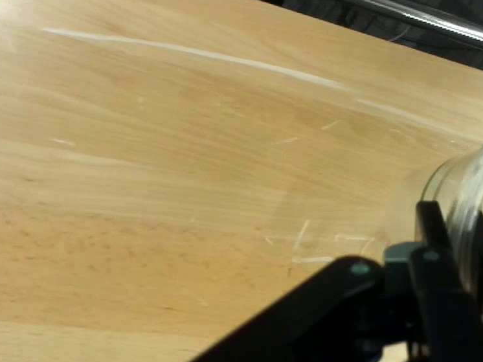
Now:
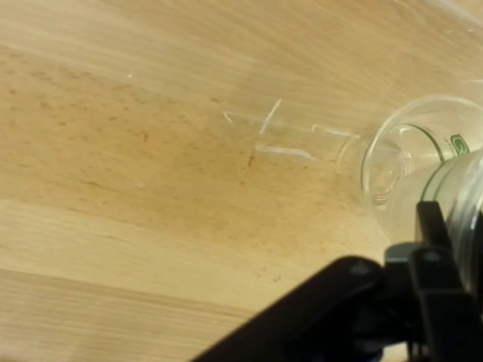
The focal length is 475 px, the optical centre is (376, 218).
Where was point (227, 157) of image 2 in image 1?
[271, 271]
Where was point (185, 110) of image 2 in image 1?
[235, 240]
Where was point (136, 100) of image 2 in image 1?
[198, 238]
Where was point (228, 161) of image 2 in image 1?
[272, 275]
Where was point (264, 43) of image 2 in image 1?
[291, 178]
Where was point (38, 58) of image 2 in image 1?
[124, 218]
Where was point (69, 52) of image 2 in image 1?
[147, 210]
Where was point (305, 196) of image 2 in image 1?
hidden
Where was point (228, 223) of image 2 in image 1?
hidden
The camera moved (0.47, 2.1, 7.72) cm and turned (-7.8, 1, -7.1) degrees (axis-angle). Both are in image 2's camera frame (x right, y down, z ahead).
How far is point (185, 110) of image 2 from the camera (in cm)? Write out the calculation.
In image 1: (235, 240)
Lens distortion: small
With the camera's turn undone = (235, 240) rotated by (7.8, -1, 7.1) degrees = (228, 157)
Shift in y = 157 - 110 = 47 px
Pixels from centre = 157 - 218 = -61 px
Depth = (focal length * move down - pixels from centre * move ahead) / shift = (475 * 2.1 - (-61) * 7.72) / 47 = (997.5 - (-470.92)) / 47 = 1468.42 / 47 = 31.2 cm
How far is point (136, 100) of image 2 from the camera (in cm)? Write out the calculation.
In image 1: (198, 238)
Lens distortion: small
With the camera's turn undone = (198, 238) rotated by (7.8, -1, 7.1) degrees = (190, 150)
Shift in x = 190 - 136 = 54 px
Pixels from centre = 190 - 376 = -186 px
Depth = (focal length * move right - pixels from centre * move ahead) / shift = (475 * 0.47 - (-186) * 7.72) / 54 = (223.25 - (-1435.92)) / 54 = 1659.17 / 54 = 30.7 cm
